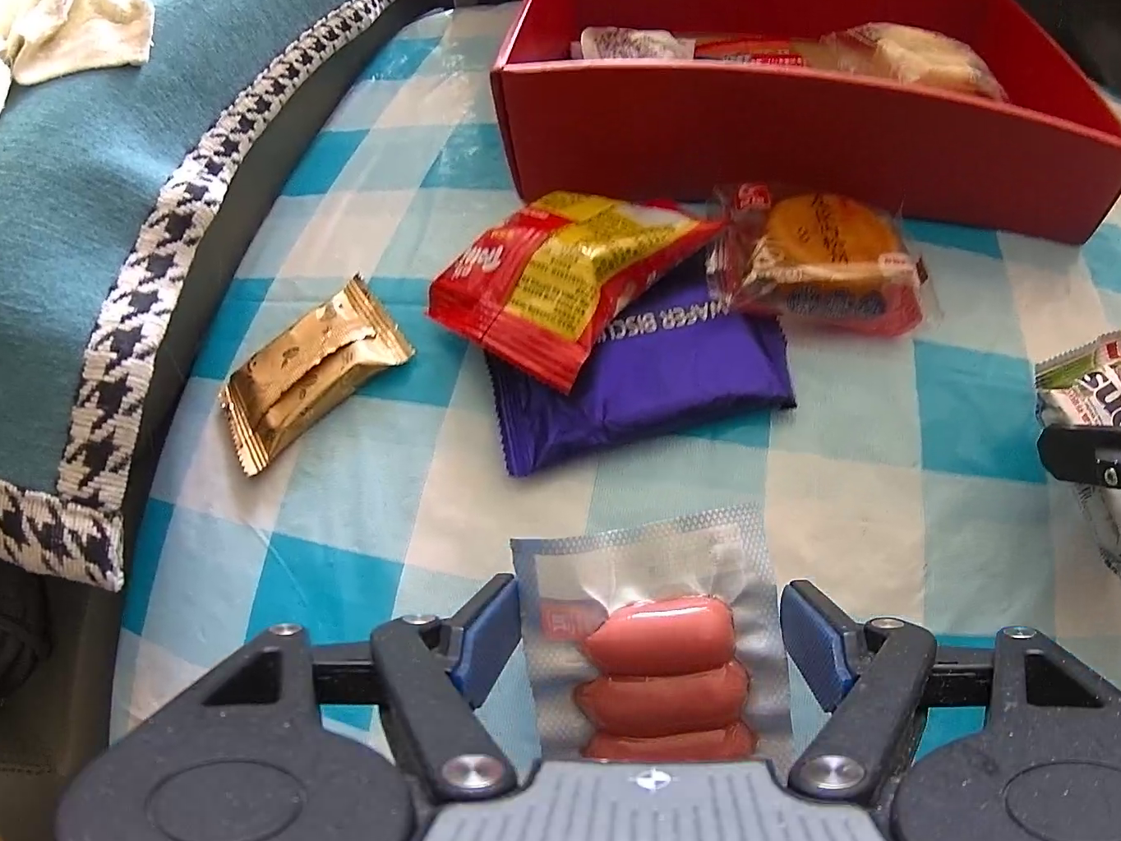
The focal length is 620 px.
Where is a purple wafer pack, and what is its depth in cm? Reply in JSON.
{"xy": [646, 379], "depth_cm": 19.4}
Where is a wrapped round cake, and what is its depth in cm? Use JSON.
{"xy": [818, 256], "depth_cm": 20.2}
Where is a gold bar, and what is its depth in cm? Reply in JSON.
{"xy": [313, 371], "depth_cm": 19.7}
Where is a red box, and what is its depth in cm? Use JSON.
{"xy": [810, 140], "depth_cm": 21.0}
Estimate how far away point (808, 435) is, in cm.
19.9
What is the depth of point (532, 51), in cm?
21.9
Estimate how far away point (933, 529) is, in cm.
18.5
